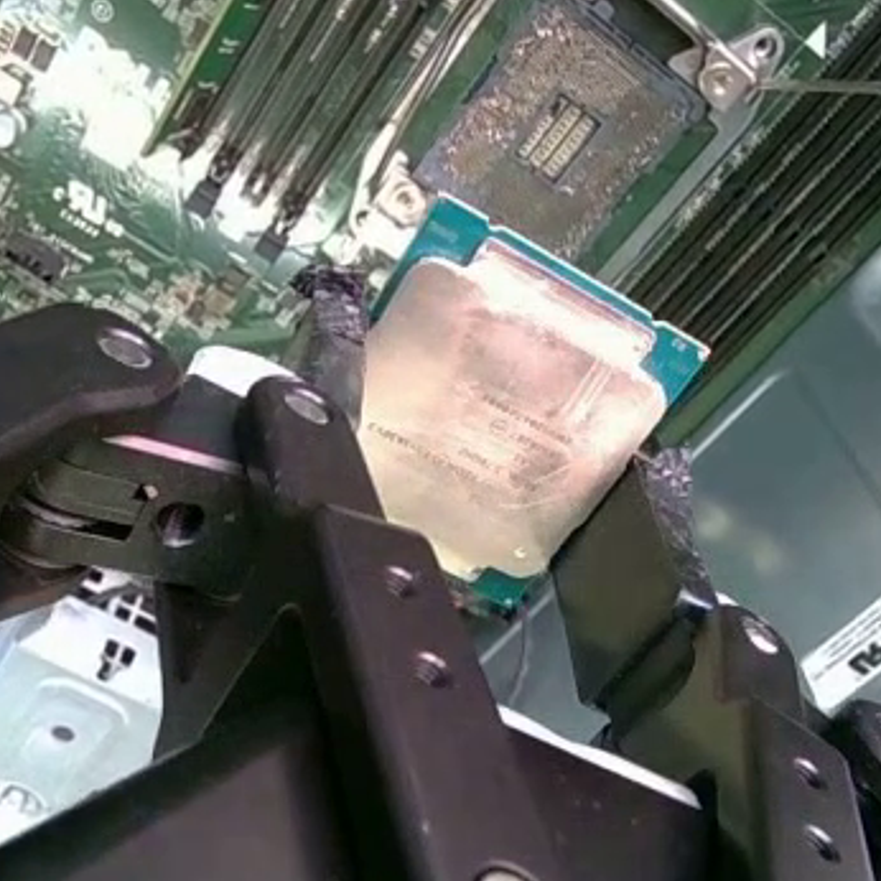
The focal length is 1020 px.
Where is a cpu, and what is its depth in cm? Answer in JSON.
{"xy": [523, 441], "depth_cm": 14.5}
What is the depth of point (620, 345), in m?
0.141
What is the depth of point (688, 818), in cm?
9.0
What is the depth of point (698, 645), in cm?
12.2
